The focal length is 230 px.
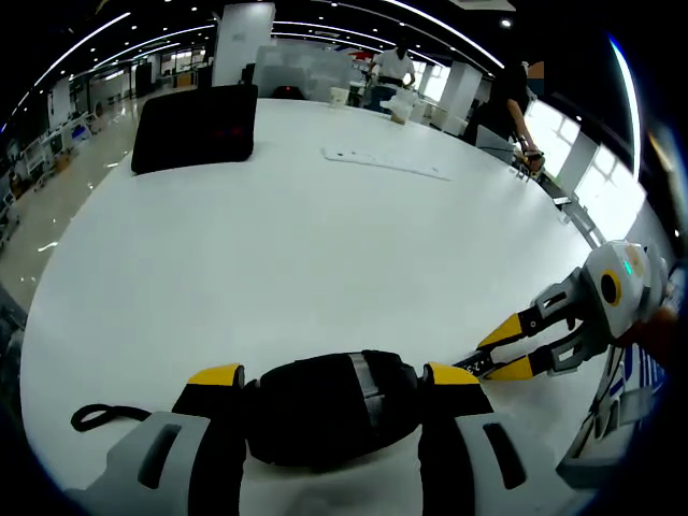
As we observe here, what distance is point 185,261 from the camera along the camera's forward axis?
19.3cm

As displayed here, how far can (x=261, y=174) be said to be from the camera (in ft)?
1.031

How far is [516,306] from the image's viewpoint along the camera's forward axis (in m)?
0.247

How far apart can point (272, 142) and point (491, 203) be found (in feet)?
1.771

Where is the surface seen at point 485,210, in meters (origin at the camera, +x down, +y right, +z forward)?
(-0.117, 0.334, 0.427)

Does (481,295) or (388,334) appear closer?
(388,334)

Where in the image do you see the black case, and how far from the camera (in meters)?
[328,413], 0.068 meters

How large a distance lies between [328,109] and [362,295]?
0.788 meters

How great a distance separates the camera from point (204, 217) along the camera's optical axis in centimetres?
23.6

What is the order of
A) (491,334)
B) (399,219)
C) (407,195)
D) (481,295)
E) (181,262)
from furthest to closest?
(407,195) → (399,219) → (481,295) → (181,262) → (491,334)

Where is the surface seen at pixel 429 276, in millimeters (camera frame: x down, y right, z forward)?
(17, 105, 246)

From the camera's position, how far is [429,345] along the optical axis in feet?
0.621

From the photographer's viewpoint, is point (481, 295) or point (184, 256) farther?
point (481, 295)

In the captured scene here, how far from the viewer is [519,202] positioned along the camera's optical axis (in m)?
0.589

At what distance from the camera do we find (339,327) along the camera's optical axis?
0.186 meters

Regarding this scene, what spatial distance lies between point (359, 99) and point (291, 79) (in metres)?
2.241

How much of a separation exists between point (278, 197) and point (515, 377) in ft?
1.095

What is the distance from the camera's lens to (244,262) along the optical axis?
20.8 cm
